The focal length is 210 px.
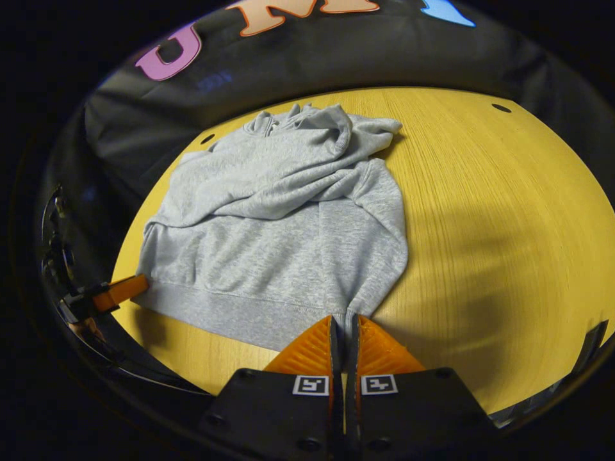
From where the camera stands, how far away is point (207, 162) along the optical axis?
1.020 feet

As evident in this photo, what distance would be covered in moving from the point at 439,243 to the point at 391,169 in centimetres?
12.4

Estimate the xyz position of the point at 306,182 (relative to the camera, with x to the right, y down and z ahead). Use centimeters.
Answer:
(-0.2, -5.9, 22.1)

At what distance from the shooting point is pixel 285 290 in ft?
0.594

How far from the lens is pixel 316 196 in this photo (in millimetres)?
220

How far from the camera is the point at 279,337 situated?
0.155 metres

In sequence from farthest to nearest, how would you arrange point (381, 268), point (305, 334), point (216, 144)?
point (216, 144), point (381, 268), point (305, 334)

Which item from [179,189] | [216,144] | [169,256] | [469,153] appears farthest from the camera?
[216,144]

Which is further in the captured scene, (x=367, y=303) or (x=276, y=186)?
(x=276, y=186)

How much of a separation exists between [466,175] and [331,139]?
0.580ft

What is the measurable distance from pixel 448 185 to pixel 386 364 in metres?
0.215

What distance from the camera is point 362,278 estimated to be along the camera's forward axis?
16.4cm

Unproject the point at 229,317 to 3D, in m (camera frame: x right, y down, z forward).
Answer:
(-0.082, 0.097, 0.179)

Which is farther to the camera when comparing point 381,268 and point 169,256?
point 169,256

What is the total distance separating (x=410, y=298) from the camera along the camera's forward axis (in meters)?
0.146

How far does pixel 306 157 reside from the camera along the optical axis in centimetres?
24.5

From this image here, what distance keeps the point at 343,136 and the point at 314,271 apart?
162 mm

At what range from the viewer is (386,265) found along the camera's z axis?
0.164 m

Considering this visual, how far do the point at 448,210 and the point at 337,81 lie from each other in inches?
18.83

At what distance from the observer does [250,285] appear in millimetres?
189

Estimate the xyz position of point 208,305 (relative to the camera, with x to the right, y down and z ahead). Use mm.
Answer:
(-113, 90, 195)

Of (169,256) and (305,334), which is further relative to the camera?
(169,256)

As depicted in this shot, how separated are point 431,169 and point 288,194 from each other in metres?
0.175
